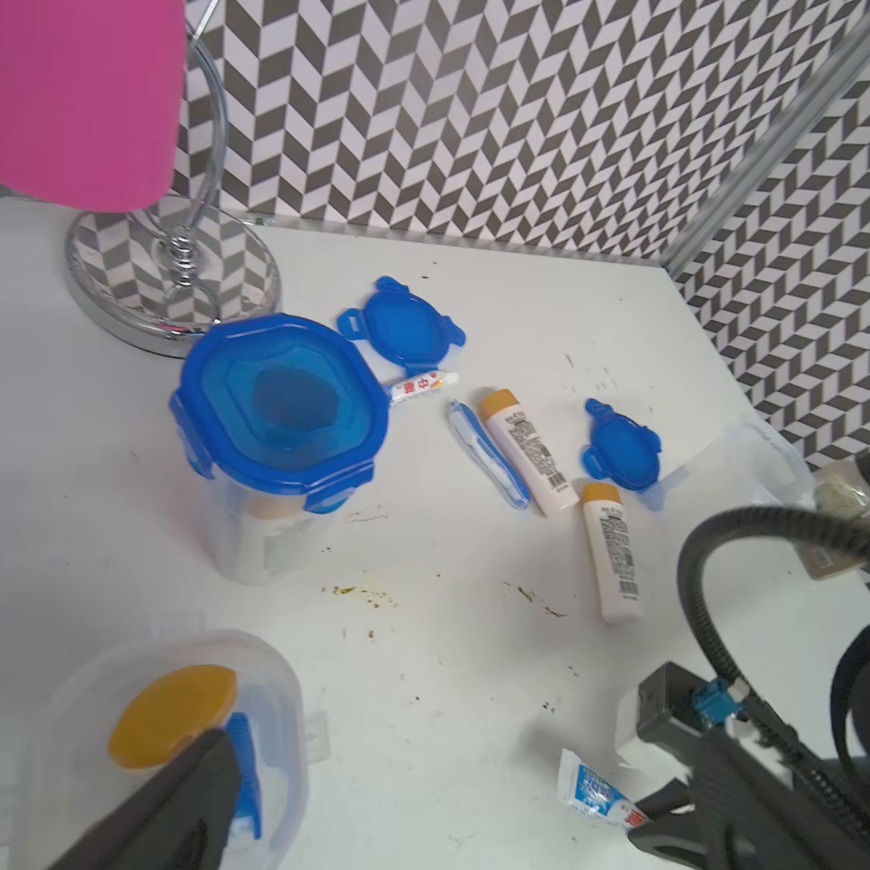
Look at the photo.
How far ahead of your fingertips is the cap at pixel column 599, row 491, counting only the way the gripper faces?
33.2 centimeters
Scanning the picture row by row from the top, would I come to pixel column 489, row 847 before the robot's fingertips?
no
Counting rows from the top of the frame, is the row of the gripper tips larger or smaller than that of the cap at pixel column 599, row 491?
larger
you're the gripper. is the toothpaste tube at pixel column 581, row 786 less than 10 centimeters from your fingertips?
no
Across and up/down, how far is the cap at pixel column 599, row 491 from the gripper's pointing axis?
right: 14.5 centimeters and down: 13.4 centimeters
